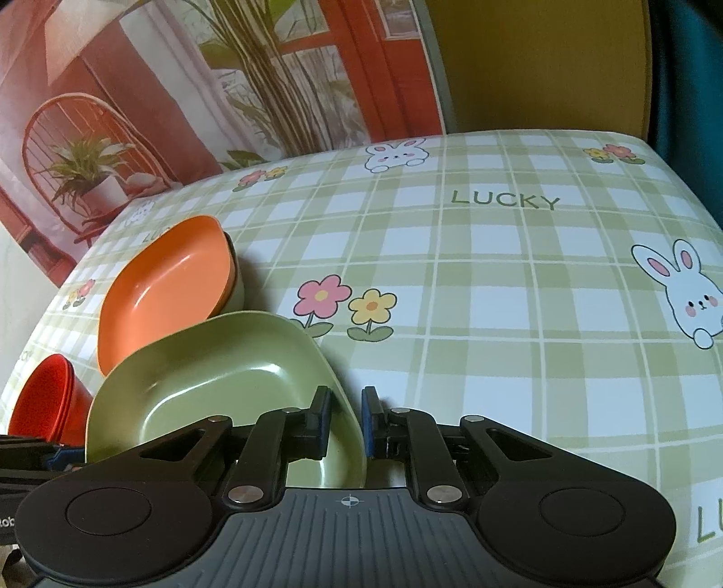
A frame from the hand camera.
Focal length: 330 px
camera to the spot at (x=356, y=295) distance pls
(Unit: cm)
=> ~23.1 centimetres
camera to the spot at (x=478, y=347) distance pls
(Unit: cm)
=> ~17.8 centimetres
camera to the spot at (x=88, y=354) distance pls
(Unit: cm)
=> ~29.9 centimetres
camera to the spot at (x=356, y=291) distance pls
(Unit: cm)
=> ~23.3 centimetres
